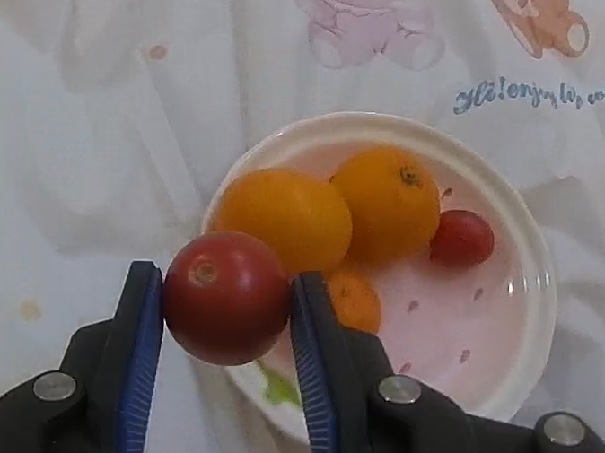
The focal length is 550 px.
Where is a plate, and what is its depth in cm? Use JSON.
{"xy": [472, 332], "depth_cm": 27.1}
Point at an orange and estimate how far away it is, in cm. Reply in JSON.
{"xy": [388, 187], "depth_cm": 26.2}
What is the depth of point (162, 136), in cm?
30.4
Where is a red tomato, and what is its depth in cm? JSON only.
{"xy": [228, 288], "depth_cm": 11.1}
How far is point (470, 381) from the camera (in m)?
0.249
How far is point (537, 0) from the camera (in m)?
0.405
